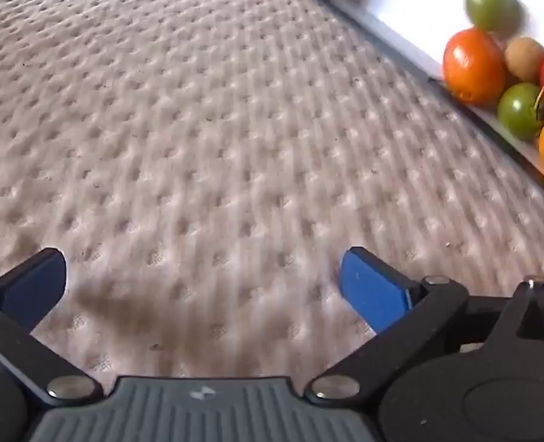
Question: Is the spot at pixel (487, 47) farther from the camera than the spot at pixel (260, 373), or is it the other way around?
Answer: the spot at pixel (487, 47)

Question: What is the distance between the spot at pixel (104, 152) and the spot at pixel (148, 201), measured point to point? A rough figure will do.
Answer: 42 millimeters or so.

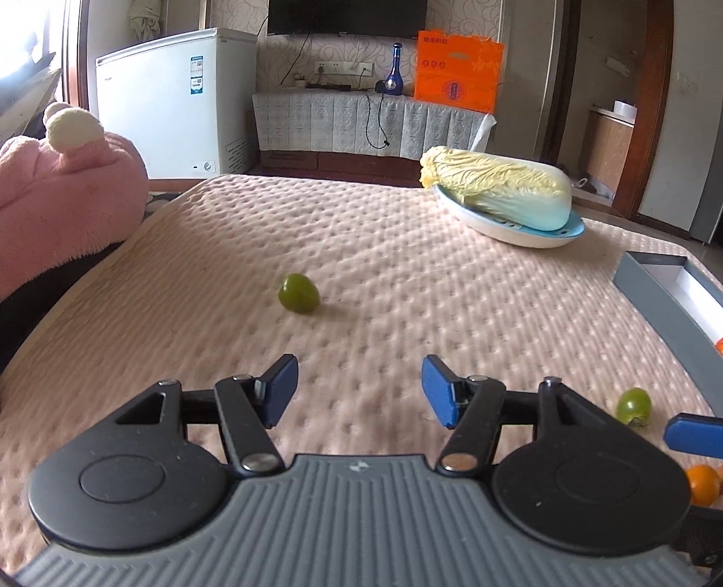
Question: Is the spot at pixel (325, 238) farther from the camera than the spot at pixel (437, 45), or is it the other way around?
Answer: the spot at pixel (437, 45)

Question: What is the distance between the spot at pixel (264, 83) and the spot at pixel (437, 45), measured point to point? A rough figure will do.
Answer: 1112 millimeters or so.

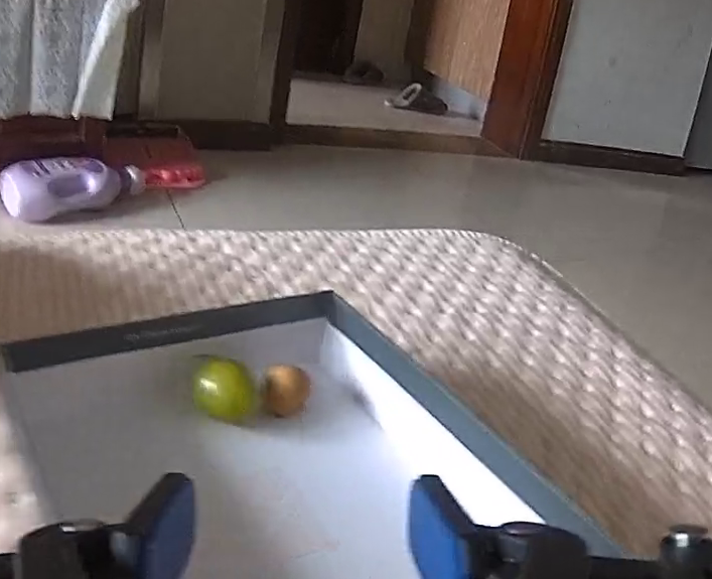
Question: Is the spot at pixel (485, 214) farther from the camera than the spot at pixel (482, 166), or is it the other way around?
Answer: the spot at pixel (482, 166)

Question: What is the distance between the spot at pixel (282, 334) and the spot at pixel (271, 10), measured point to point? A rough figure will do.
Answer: 1876 millimeters or so.

